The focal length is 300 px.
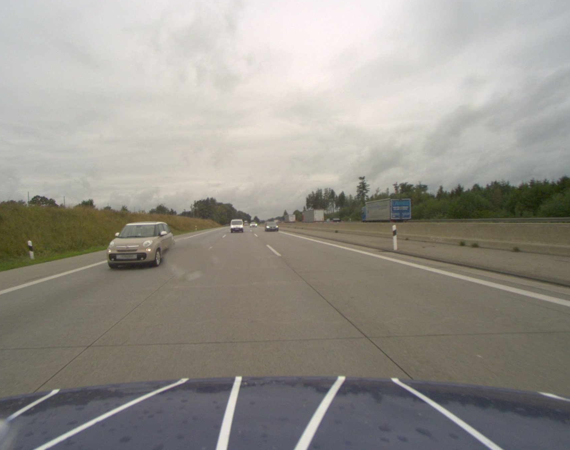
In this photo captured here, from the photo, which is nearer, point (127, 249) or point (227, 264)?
point (127, 249)

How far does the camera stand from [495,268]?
31.3 feet

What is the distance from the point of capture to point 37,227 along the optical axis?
19.1 m

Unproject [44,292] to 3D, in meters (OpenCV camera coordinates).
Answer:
(-6.30, 1.76, 7.05)

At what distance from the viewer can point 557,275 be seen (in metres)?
8.25

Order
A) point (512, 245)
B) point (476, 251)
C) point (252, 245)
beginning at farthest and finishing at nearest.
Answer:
point (252, 245) > point (476, 251) > point (512, 245)

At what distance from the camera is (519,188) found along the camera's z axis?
67304mm

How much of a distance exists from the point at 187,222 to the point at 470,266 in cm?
7248

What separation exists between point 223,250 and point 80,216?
1861cm

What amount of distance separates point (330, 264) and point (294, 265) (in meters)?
1.27

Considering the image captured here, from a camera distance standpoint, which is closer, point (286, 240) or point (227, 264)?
point (227, 264)

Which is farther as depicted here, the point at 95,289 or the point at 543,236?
the point at 543,236

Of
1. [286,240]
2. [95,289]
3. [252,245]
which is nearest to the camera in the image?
[95,289]

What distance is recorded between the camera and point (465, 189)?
3402 inches

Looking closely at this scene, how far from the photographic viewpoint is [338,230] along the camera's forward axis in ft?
94.0

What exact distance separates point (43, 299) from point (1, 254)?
39.2 feet

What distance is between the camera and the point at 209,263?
11.9 m

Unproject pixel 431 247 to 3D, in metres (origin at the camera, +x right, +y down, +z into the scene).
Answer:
(6.07, 0.98, 14.27)

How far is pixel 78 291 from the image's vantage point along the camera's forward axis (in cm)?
715

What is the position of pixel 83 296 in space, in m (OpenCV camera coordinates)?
(-4.84, 1.71, 6.60)

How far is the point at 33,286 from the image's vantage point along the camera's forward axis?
7.68 meters

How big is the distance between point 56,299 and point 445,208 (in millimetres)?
85163

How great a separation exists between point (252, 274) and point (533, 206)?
7245 cm
